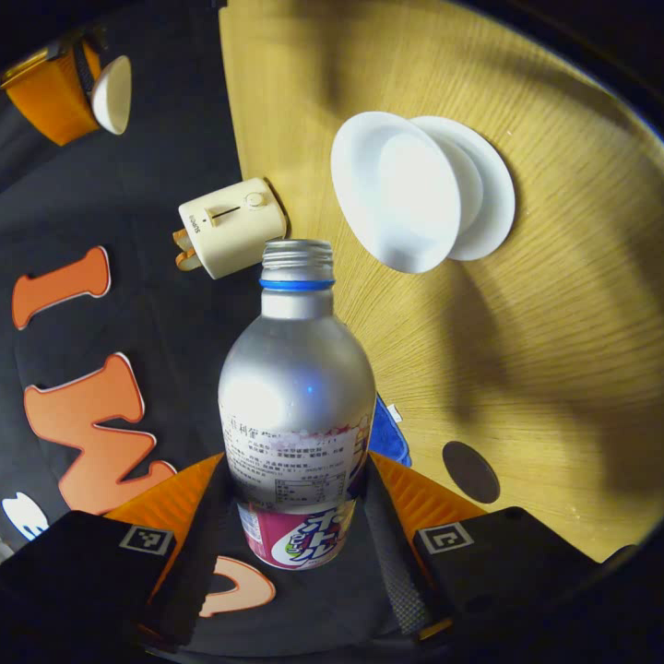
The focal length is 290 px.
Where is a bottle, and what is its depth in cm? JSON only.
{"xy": [298, 376], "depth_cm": 8.7}
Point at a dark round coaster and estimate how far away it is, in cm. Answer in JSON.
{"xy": [470, 471], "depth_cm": 20.3}
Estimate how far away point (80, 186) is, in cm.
46.0
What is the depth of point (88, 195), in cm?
47.0
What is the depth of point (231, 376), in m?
0.10
